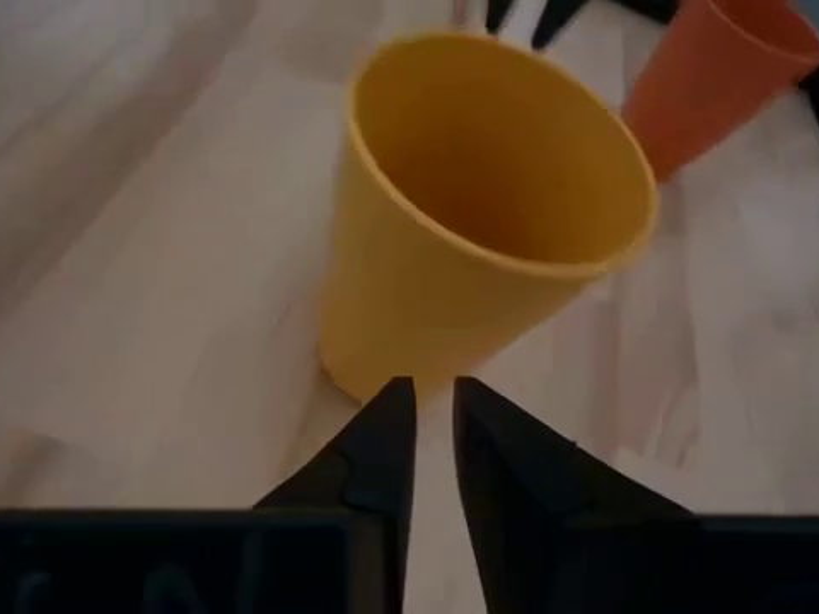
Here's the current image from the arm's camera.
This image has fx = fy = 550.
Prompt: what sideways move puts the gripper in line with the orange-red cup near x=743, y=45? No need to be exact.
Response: The TCP must translate sideways to align with the orange-red cup near x=743, y=45, by 17 centimetres to the right.

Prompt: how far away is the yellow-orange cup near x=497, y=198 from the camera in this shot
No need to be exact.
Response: The estimated depth of the yellow-orange cup near x=497, y=198 from the camera is 19 centimetres.

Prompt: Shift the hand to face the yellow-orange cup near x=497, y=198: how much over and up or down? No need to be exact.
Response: Getting the TCP in line with the yellow-orange cup near x=497, y=198 takes 3 centimetres to the right and 3 centimetres up.

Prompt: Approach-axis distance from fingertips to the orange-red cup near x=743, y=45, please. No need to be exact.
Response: Projected onto the approach axis, the distance from the fingertips to the orange-red cup near x=743, y=45 comes to 22 centimetres.

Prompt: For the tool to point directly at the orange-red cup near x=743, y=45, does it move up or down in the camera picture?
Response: In this camera frame, the fingers aim at the orange-red cup near x=743, y=45 once they move up.

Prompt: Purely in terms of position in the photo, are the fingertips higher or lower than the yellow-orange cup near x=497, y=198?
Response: The fingertips are lower in the photo.

